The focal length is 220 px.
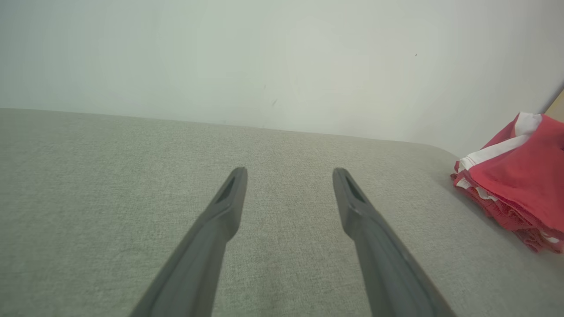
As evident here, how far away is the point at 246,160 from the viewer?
0.283 meters

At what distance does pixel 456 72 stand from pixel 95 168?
947 millimetres

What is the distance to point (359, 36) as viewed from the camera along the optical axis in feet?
1.772

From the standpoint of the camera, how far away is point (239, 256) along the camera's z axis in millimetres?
171

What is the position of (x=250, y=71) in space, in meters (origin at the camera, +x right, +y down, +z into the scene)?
(-0.077, -0.231, 0.513)

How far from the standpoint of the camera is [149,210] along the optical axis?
0.600 ft

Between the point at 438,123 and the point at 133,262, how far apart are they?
0.974 metres

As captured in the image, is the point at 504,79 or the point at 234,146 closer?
the point at 234,146

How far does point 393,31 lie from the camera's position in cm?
55.6

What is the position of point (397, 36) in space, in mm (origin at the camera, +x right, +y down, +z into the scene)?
(310, -352, 567)

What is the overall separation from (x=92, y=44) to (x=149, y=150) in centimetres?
33.6

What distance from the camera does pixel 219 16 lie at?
0.436m

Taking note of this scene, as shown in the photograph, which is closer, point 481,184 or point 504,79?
point 481,184

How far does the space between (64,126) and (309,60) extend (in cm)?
49.5

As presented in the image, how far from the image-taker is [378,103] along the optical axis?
2.194ft

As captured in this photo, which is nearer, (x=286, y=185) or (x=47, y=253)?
(x=47, y=253)

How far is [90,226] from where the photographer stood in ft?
0.521
